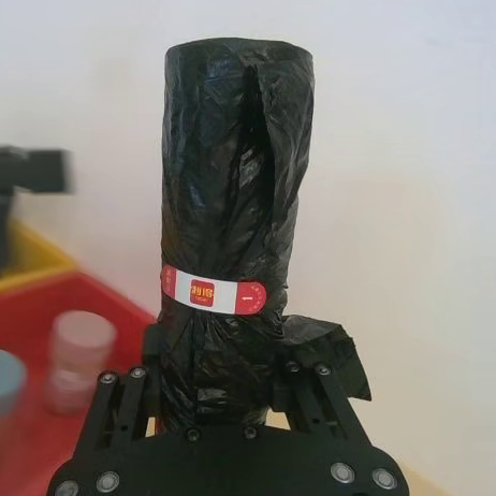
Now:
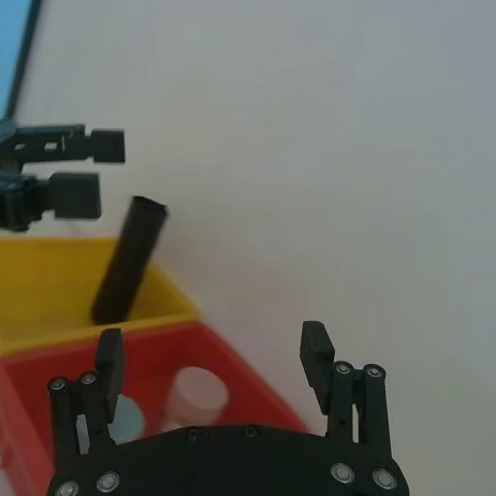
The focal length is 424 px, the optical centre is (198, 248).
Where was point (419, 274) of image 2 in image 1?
hidden
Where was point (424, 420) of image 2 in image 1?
[295, 313]
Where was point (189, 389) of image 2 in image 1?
[72, 333]
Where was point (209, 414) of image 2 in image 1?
[98, 353]
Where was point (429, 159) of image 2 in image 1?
hidden
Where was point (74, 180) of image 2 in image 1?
moved
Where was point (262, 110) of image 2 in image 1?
[107, 39]
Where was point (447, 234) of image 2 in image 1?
hidden
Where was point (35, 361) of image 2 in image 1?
out of view
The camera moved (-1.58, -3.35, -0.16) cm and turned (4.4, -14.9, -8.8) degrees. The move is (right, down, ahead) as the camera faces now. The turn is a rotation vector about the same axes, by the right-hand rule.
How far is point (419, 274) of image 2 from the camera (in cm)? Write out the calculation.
Same point in image 1: hidden, so can't triangulate
Estimated depth ≈ 33.6 cm
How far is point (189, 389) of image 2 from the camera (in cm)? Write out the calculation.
Same point in image 1: (72, 333)
Lens distortion: small
With the camera's turn undone = (72, 333) rotated by (-4.4, 14.9, 8.8) degrees = (171, 351)
Disparity in y = 351 - 389 = -38 px
Pixels from centre = 351 - 248 = 103 px
Depth = (focal length × move down - pixels from centre × move ahead) / disparity = (424 × (-3.35) - 103 × (-0.16)) / (-38) = (-1420.4 - (-16.48)) / (-38) = -1403.92 / (-38) = 36.9 cm
